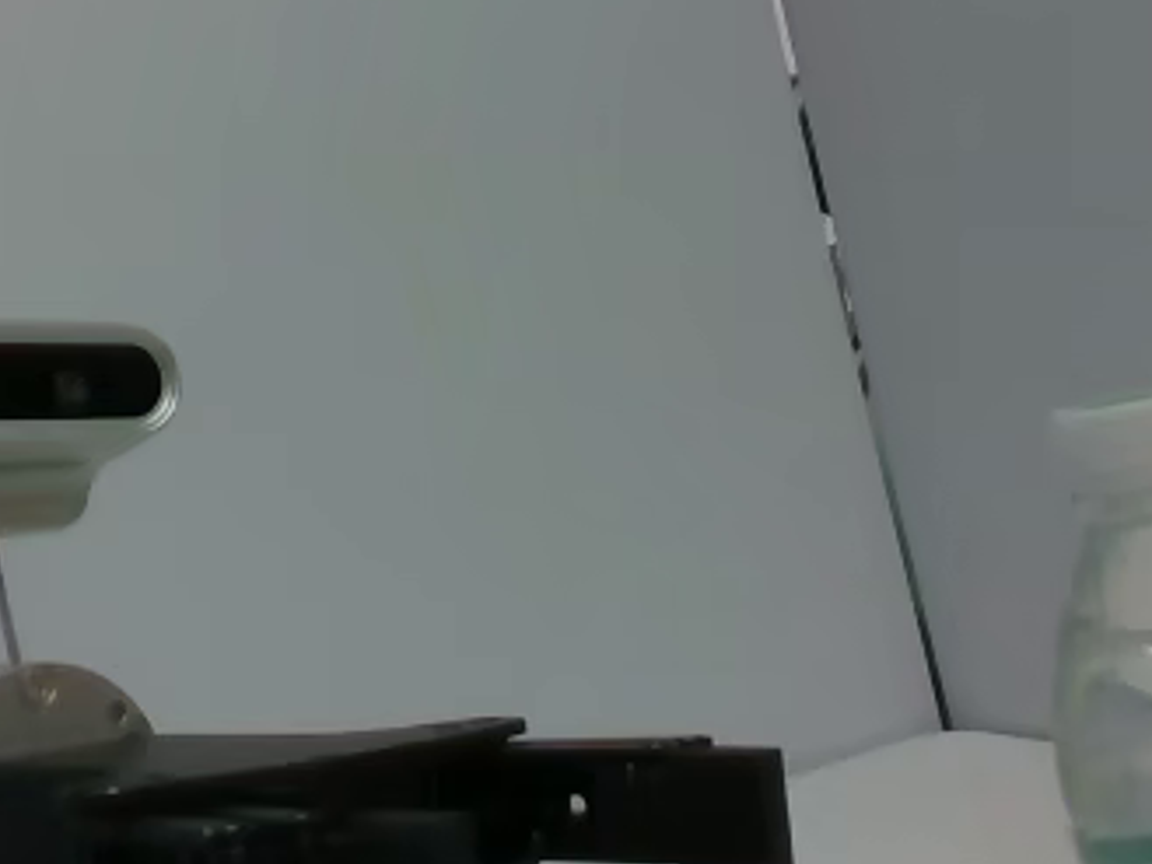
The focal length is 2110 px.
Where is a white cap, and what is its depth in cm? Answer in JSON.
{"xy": [1150, 442], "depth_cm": 43.3}
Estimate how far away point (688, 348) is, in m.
0.952
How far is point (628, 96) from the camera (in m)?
0.953
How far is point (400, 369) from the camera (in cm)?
90.5
